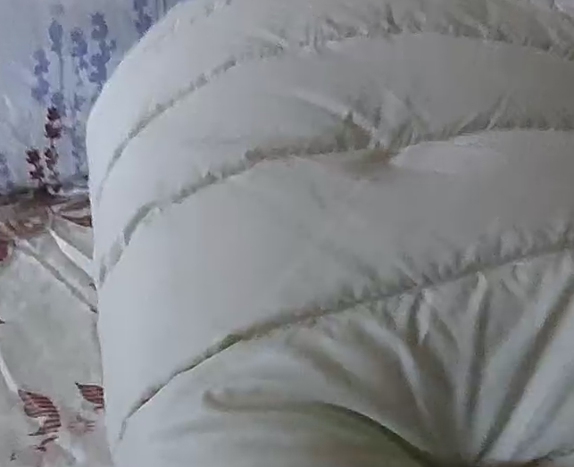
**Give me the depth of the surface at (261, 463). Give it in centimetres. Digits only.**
8.9

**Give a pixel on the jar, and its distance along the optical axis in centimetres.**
no jar in this image

